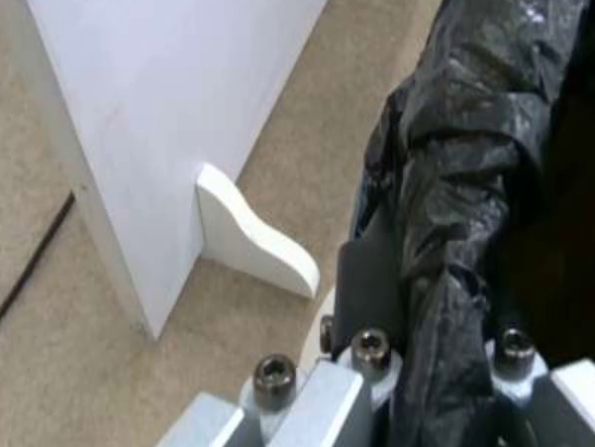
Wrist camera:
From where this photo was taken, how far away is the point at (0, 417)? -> 0.520m.
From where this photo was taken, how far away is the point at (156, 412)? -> 0.522m.
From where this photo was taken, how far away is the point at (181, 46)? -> 0.425m.
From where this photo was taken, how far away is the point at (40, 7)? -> 0.282m.
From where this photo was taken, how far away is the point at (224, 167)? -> 0.578m.
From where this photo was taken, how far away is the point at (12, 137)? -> 0.685m.
